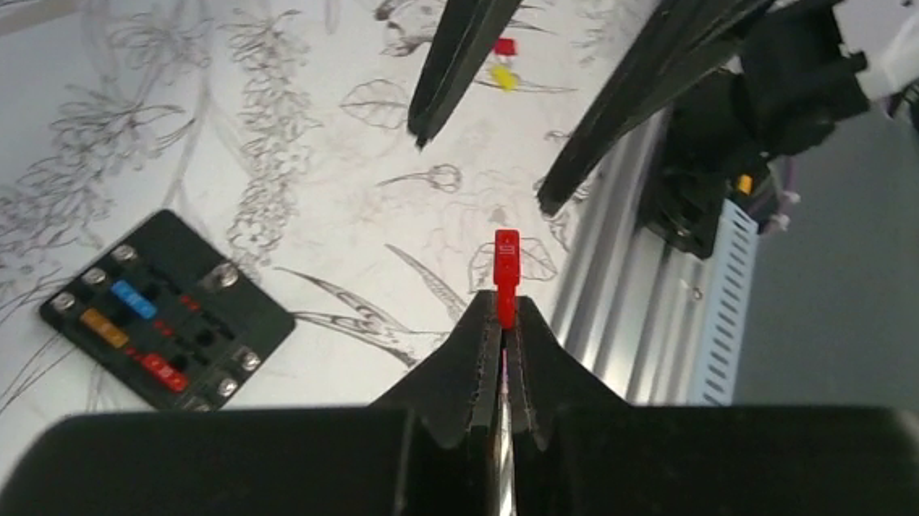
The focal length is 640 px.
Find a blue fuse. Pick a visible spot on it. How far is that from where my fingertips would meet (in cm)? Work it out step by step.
Where the fingertips would meet: at (485, 306), depth ≈ 15.0 cm
Blue fuse: at (125, 291), depth ≈ 26.3 cm
Forward = object depth - fingertip depth = 26.3 - 15.0 = 11.3 cm
Right of the fingertips ≈ -15.6 cm
Down from the fingertips ≈ 0.8 cm
Straight-line distance = sqrt(forward^2 + right^2 + down^2) = sqrt(11.3^2 + (-15.6)^2 + 0.8^2) = 19.3 cm
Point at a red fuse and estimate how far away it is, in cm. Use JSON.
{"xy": [505, 245], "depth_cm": 13.0}
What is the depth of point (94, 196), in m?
0.294
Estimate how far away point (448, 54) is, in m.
0.131
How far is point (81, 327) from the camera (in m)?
0.260
